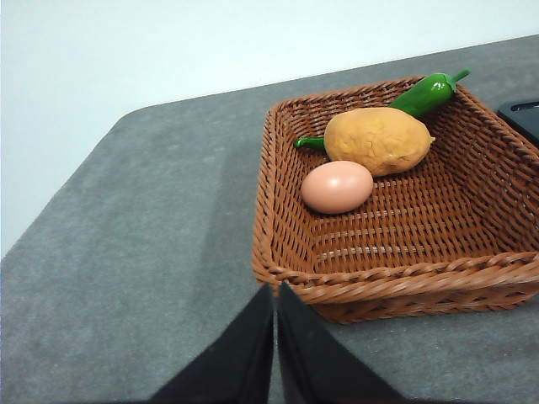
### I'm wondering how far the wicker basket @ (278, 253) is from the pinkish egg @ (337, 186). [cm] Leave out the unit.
9.2

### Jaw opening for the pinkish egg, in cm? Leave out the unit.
5.8

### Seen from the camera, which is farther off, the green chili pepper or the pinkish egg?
green chili pepper

